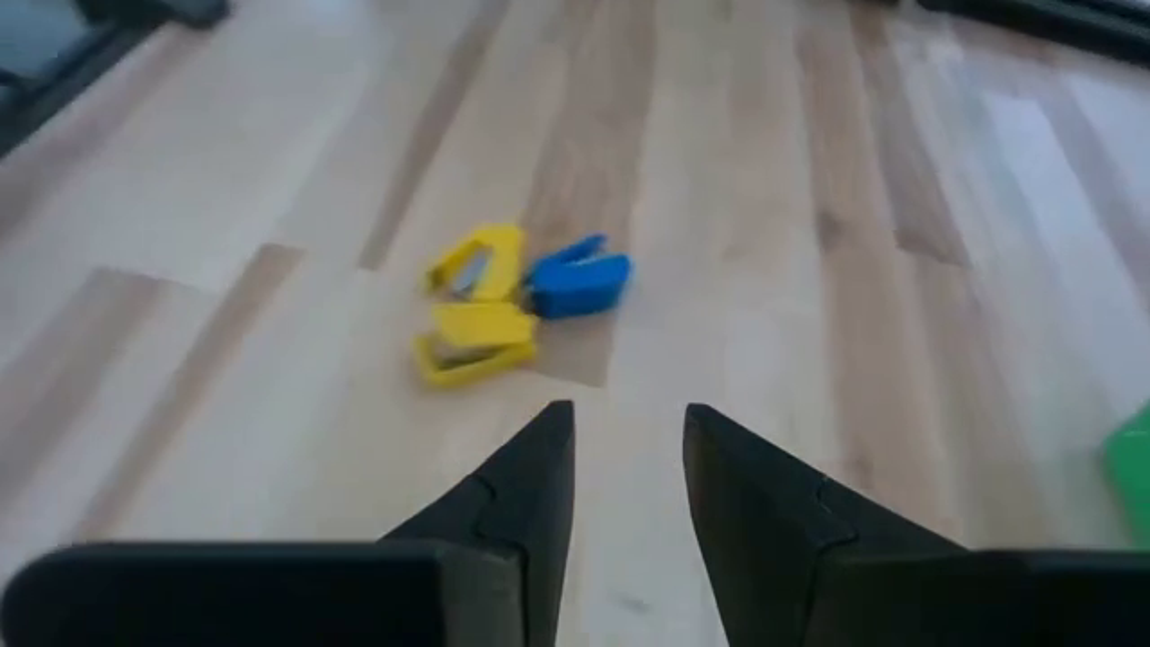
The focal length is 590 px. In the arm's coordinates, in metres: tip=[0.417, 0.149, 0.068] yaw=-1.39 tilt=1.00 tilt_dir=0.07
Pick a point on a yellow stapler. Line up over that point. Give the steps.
Yellow stapler: pixel (475, 311)
Where the gripper would land: (565, 548)
Gap right in the picture ≈ -0.034 m
Gap up in the picture ≈ 0.069 m
Picture right, in the arm's axes = (cos(yaw), sin(yaw)) = (cos(-1.39), sin(-1.39)) = (0.180, -0.984)
Picture up, in the arm's axes = (-sin(yaw), cos(yaw)) = (0.984, 0.180)
Move = gap right × picture right + gap up × picture up = -0.034 × (0.180, -0.984) + 0.069 × (0.984, 0.180) = (0.062, 0.046) m
New position = tip + move = (0.417, 0.149) + (0.062, 0.046) = (0.479, 0.195) m
Distance to move = √(0.062² + 0.046²) = 0.077 m
Lined up before moving (within 0.02 m)? 0.077 ≥ 0.02, so no
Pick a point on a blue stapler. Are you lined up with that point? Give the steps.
Blue stapler: pixel (579, 283)
Where the gripper would land: (565, 548)
Gap right in the picture ≈ 0.001 m
Gap up in the picture ≈ 0.087 m
Picture right, in the arm's axes = (cos(yaw), sin(yaw)) = (cos(-1.39), sin(-1.39)) = (0.180, -0.984)
Picture up, in the arm's axes = (-sin(yaw), cos(yaw)) = (0.984, 0.180)
Move = gap right × picture right + gap up × picture up = 0.001 × (0.180, -0.984) + 0.087 × (0.984, 0.180) = (0.086, 0.015) m
New position = tip + move = (0.417, 0.149) + (0.086, 0.015) = (0.503, 0.164) m
Distance to move = √(0.086² + 0.015²) = 0.087 m
Lined up (within 0.02 m)? 0.087 ≥ 0.02, so no
